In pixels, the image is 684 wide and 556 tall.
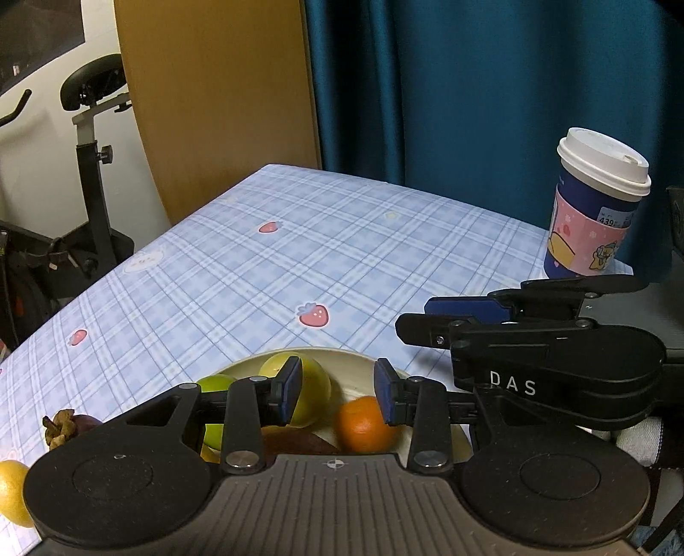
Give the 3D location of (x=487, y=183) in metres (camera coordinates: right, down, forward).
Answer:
(0.190, -0.132, 0.361)

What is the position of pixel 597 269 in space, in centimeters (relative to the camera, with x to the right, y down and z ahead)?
(19.6, -1.3, 18.2)

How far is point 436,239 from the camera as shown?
0.302m

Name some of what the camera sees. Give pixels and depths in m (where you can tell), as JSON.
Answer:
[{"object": "orange mandarin", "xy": [364, 423], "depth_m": 0.145}, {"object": "blue checked tablecloth", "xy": [324, 239], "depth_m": 0.317}, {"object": "lidded paper cup", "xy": [594, 205], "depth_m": 0.159}, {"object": "teal curtain", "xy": [470, 86], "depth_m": 0.296}, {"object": "mangosteen", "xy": [69, 425]}, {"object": "yellow-green fruit", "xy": [316, 389]}]

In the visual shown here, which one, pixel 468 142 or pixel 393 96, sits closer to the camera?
pixel 468 142

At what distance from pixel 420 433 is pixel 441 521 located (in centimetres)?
2.8

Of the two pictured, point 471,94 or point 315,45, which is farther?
point 315,45

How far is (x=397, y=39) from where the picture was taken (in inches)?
12.81

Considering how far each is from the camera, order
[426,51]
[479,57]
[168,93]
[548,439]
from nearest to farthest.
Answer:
[548,439]
[479,57]
[426,51]
[168,93]

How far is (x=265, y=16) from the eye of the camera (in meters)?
0.340

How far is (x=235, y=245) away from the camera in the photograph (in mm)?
323

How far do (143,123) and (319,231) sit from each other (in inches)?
13.28

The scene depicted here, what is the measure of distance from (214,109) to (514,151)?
0.422m

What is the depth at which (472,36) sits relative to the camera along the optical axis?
251mm

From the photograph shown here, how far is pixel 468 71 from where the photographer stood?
28.4 cm

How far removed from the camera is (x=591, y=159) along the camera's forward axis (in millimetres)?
148

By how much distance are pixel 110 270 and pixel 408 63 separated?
888 mm

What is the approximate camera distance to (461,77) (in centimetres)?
29.5
